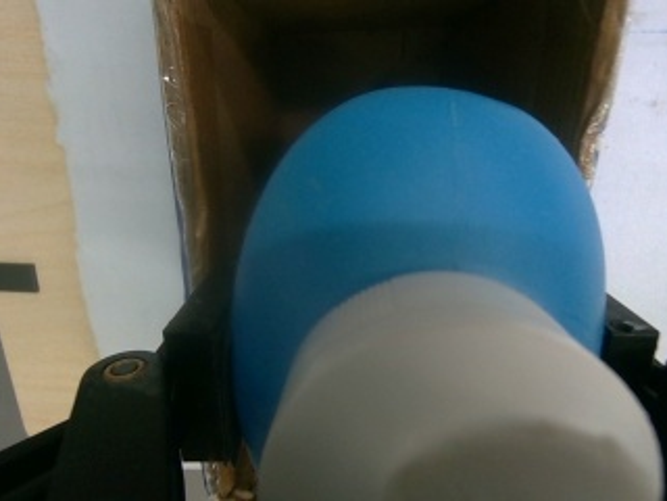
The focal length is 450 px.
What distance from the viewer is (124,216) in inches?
11.52

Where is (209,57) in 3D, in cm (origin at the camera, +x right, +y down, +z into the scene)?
(-3.3, -5.2, 12.2)

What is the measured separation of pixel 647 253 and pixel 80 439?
31.5 cm

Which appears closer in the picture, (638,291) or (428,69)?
(428,69)

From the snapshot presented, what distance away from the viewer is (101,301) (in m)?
0.313

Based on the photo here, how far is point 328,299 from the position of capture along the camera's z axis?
81mm

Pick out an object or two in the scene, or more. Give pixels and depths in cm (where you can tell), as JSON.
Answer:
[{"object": "blue bottle", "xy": [420, 228], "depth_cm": 7.9}, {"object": "white cap", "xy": [461, 408]}, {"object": "box", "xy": [211, 126], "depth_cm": 12.2}]

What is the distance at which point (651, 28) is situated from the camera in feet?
0.789

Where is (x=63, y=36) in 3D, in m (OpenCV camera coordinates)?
(-0.156, -0.124, 0.262)

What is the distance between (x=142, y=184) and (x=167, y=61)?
20.3 cm

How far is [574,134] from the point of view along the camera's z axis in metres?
0.106

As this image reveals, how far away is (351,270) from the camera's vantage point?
8.0 centimetres

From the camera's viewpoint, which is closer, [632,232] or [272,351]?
[272,351]

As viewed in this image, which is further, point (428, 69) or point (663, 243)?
point (663, 243)

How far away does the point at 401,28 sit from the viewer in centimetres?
24.3

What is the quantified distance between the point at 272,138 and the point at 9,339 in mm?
268

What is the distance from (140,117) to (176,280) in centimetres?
10.5

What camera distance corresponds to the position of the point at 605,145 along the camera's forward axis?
0.259 m
